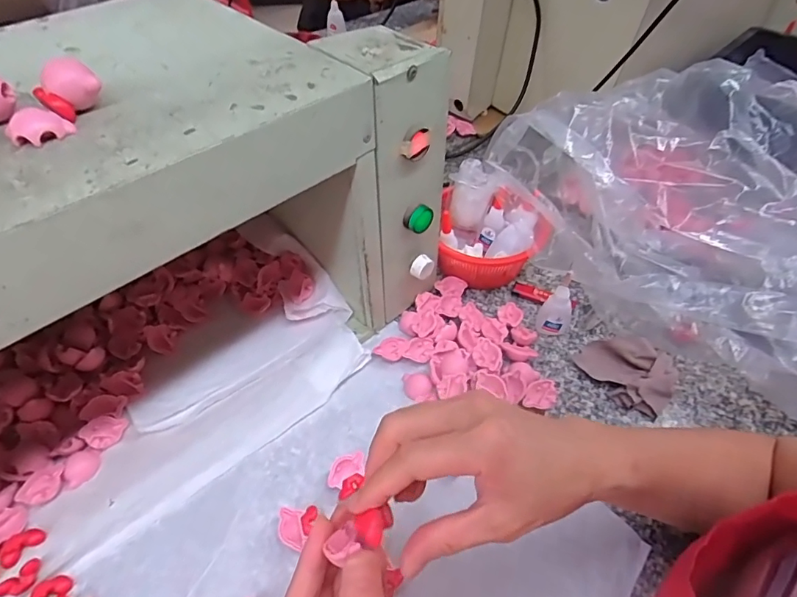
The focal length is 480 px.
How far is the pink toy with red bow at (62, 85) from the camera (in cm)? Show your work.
Endpoints: (42, 70), (94, 105)
Actual size ≈ 3.8 cm
Apparent size = √((94 - 42)² + (105 - 70)²) = 63 px
Depth = focal length × actual size / apparent size = 480 × 3.8 / 63 = 29.0 cm
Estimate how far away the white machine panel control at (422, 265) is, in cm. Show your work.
Endpoints: (429, 256), (414, 277)
Actual size ≈ 2.7 cm
Apparent size = √((429 - 414)² + (277 - 256)²) = 26 px
Depth = focal length × actual size / apparent size = 480 × 2.7 / 26 = 49.8 cm
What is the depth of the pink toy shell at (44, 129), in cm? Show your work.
Endpoints: (6, 125), (76, 129)
Actual size ≈ 4.1 cm
Apparent size = √((76 - 6)² + (129 - 125)²) = 70 px
Depth = focal length × actual size / apparent size = 480 × 4.1 / 70 = 28.1 cm
